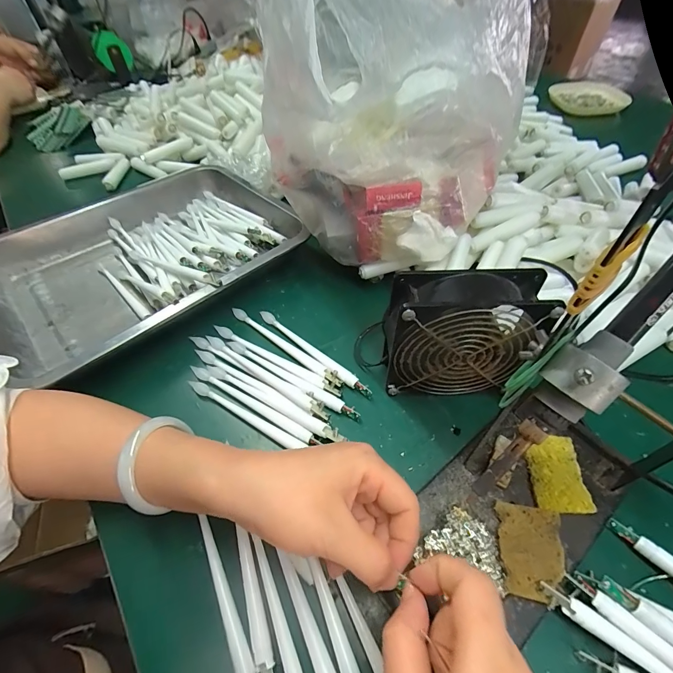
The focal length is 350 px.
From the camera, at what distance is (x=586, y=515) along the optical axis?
0.838 feet

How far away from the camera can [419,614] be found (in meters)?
0.17

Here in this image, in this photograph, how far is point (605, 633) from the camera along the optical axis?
211 mm

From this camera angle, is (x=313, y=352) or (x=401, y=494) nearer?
(x=401, y=494)

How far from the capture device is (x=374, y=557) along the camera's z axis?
182mm

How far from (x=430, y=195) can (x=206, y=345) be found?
0.27 metres

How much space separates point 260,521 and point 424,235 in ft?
0.97

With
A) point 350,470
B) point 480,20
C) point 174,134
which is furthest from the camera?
point 174,134

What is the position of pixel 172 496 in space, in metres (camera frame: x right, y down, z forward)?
(-0.097, 0.094, 0.208)

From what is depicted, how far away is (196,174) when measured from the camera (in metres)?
0.51

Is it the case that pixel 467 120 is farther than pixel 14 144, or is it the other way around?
pixel 14 144

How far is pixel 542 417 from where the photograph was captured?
176 mm

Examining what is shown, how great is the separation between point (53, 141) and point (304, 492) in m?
0.78

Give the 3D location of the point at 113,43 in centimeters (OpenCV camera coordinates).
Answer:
(-44.1, -58.1, 69.7)

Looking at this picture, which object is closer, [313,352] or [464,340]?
[464,340]

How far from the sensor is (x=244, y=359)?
351 mm

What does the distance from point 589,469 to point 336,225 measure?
1.029 feet

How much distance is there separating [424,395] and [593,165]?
0.47 m

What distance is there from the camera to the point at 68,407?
0.25 metres

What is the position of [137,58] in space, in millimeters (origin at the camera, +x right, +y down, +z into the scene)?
(-491, -687, 869)

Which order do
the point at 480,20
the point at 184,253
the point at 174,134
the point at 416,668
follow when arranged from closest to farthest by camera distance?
1. the point at 416,668
2. the point at 480,20
3. the point at 184,253
4. the point at 174,134

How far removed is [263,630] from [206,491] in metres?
0.11

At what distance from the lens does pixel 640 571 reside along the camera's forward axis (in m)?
0.24
